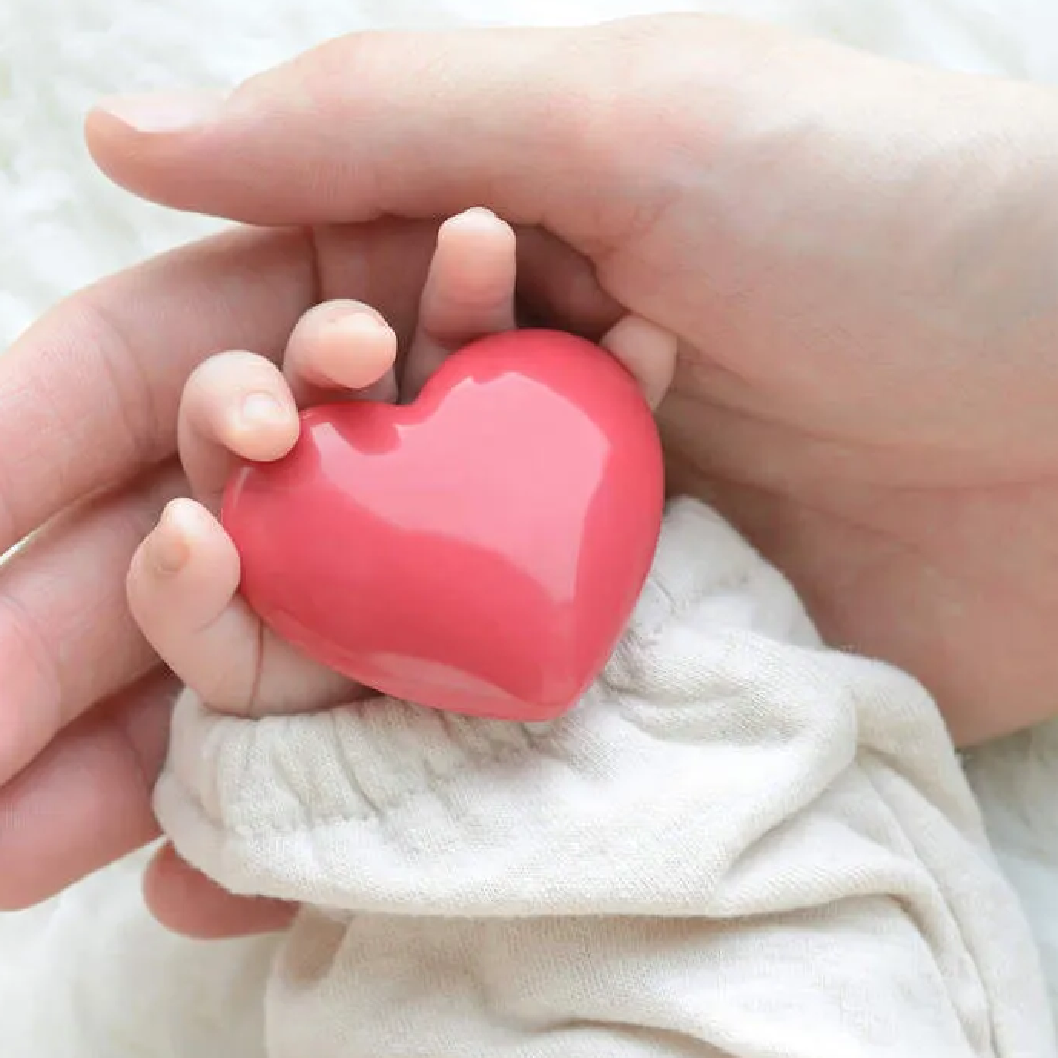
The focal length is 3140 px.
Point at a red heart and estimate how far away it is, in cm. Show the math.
Pixel: (464, 529)
Edge pixels: (254, 602), (662, 456)
Span in the image = √((662 − 254)² + (602 − 456)²) = 433 px
Actual span ≈ 4.4 cm
Depth = focal length × actual span ÷ span in the image = 3140 × 4.4 ÷ 433 = 31.9 cm
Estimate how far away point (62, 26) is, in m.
0.39
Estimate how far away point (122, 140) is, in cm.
32.7
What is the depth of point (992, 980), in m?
0.34
